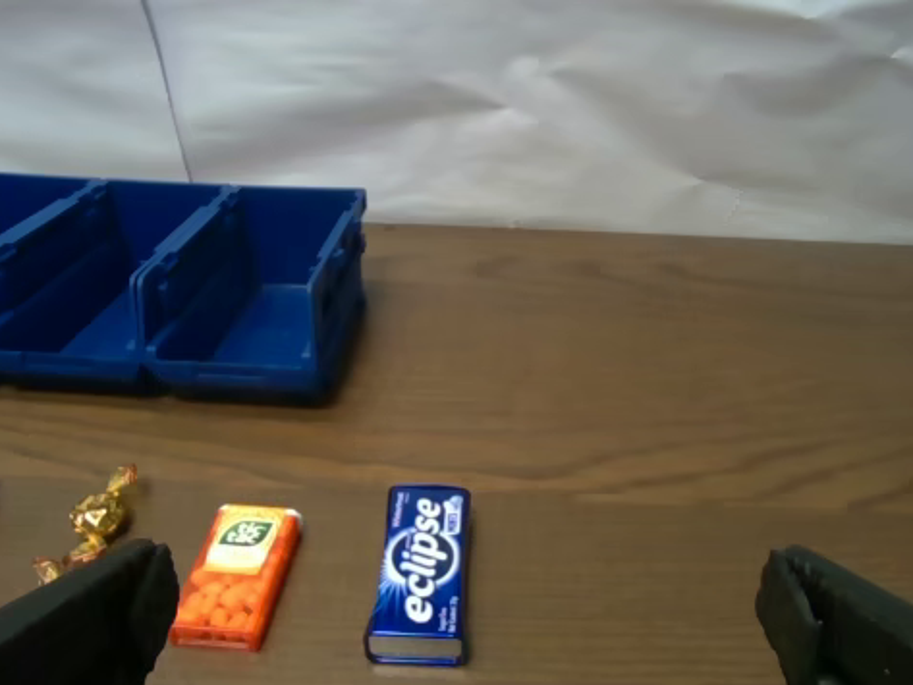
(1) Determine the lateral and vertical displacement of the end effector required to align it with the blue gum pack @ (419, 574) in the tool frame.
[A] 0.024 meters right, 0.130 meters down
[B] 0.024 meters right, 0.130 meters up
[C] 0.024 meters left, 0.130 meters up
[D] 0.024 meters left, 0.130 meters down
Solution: [D]
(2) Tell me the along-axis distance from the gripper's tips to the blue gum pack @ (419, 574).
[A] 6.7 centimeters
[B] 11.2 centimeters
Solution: [B]
